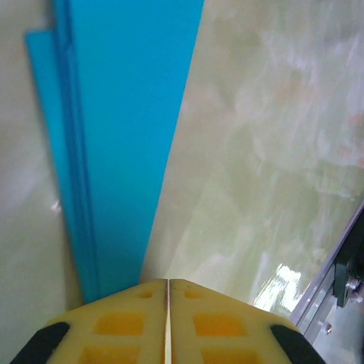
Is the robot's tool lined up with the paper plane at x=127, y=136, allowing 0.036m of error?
Nope.

